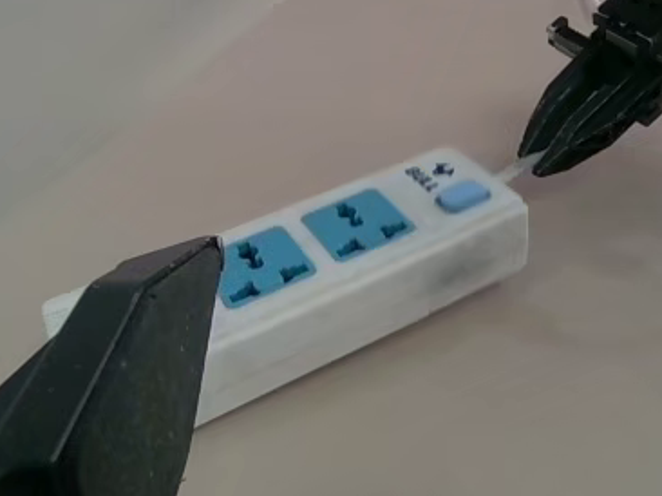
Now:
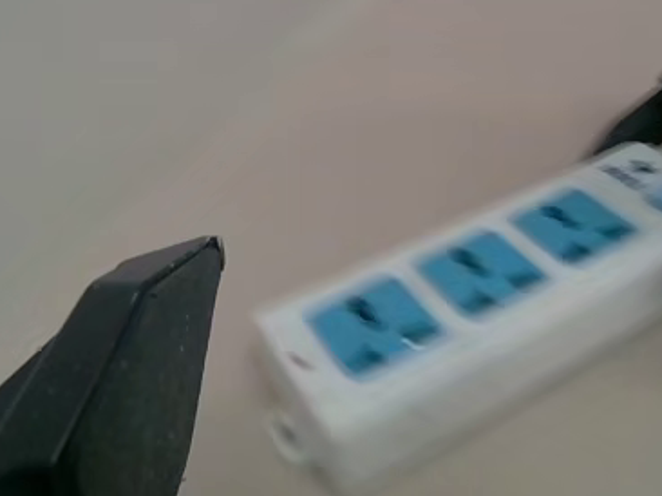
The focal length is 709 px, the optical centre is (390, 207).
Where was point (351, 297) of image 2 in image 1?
hidden
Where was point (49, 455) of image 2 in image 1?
on the gripper
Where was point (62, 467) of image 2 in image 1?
on the gripper
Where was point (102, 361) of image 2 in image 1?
on the gripper
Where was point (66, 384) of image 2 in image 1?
on the gripper
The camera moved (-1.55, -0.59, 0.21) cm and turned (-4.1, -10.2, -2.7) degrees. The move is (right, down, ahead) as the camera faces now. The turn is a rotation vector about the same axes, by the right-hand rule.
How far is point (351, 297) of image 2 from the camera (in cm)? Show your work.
Same point in image 1: hidden, so can't triangulate
Depth ≈ 24.7 cm
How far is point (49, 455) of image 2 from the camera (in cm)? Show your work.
Same point in image 1: it moves with the camera, so can't triangulate
Depth ≈ 5.8 cm
